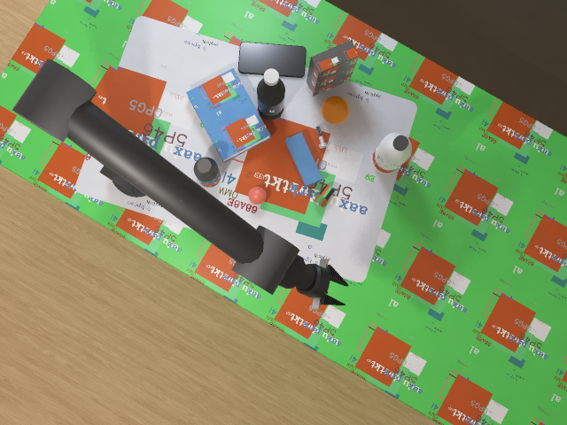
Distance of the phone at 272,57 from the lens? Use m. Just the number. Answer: 1.60
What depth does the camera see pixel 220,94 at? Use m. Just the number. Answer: 1.56
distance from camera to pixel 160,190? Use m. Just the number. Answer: 1.08
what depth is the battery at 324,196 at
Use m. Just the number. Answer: 1.55
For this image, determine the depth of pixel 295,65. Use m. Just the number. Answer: 1.60
